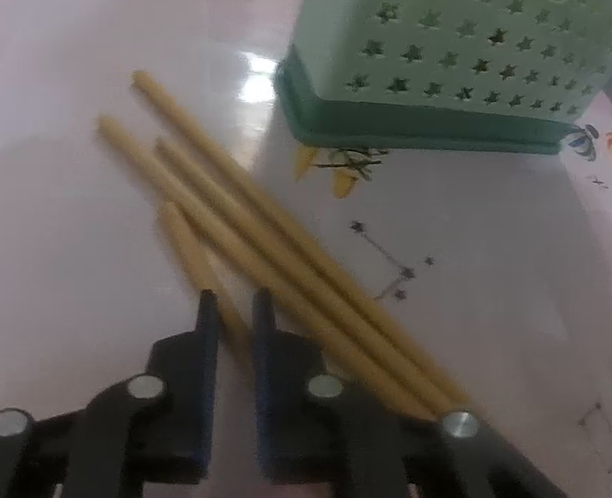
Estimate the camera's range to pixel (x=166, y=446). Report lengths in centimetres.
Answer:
7.0 centimetres
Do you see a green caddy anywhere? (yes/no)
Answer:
Yes
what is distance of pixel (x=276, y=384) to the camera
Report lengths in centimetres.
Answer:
8.5 centimetres
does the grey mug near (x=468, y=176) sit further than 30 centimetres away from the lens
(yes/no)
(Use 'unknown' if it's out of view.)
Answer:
unknown
